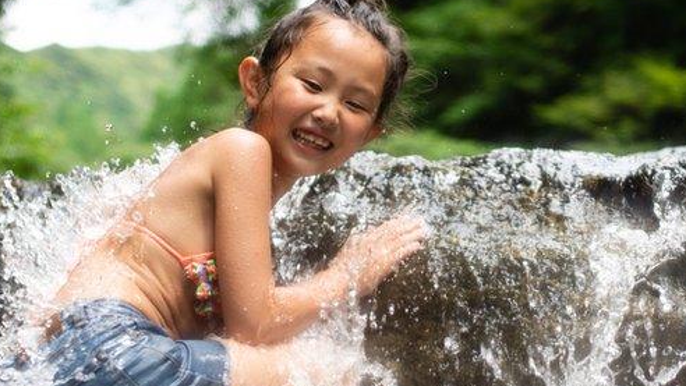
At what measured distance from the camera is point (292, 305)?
7.82ft

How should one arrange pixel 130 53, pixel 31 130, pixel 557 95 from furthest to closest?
1. pixel 130 53
2. pixel 31 130
3. pixel 557 95

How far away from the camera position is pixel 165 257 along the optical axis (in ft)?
7.83

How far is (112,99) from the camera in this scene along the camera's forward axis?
152ft

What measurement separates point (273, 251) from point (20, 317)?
0.88 m

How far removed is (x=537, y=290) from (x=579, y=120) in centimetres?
1064

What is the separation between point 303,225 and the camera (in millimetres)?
3211

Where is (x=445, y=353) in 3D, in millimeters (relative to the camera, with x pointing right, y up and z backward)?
(280, -439, -2780)

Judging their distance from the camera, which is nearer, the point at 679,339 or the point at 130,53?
the point at 679,339

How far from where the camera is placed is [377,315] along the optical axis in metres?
2.84

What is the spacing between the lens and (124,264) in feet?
7.84

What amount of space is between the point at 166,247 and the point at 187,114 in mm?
18293

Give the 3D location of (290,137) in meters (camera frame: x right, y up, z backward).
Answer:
(-0.13, 0.14, -2.60)

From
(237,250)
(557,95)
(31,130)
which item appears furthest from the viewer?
(31,130)

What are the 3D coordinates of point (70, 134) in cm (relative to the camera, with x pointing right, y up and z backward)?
(-1028, 220, -4035)

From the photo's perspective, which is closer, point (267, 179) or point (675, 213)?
point (267, 179)

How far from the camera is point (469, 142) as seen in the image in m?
14.2

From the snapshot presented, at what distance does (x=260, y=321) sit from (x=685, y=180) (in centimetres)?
143

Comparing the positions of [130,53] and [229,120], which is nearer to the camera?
[229,120]

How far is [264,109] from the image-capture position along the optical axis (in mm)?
2663

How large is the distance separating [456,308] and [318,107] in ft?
2.24

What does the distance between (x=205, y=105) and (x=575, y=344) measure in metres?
16.5

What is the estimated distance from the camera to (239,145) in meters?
2.33
